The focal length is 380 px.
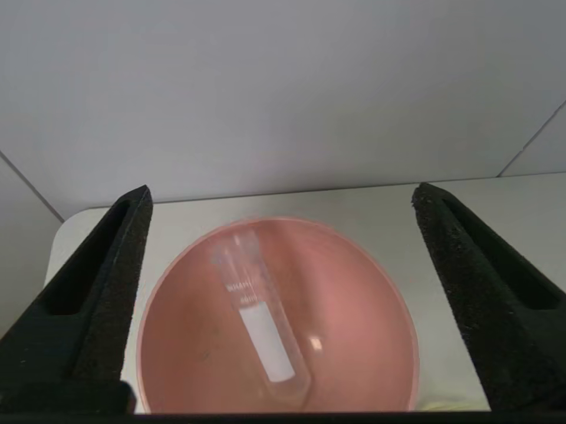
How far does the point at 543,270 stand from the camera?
1.042 ft

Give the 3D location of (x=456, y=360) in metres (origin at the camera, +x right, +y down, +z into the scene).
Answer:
(0.122, 0.105, 0.278)

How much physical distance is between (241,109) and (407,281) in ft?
0.61

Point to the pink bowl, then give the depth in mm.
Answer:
(354, 306), 245 mm

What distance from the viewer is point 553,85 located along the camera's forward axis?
261 millimetres

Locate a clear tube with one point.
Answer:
(259, 312)

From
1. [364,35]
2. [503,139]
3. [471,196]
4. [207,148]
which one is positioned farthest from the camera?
[471,196]

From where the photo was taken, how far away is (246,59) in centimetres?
20.8

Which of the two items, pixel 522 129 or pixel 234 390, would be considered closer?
pixel 234 390

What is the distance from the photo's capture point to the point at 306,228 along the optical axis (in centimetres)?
24.5

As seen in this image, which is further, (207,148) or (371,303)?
(207,148)

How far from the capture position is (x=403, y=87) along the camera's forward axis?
9.60 inches

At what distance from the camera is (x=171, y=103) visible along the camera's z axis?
229 millimetres

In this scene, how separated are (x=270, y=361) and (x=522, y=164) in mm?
279

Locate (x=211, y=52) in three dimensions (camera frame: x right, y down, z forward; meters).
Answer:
(-0.039, -0.086, 0.200)

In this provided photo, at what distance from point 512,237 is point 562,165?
0.287ft

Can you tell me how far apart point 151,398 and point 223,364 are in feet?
0.23

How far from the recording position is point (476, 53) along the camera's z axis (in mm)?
228

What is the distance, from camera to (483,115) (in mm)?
278
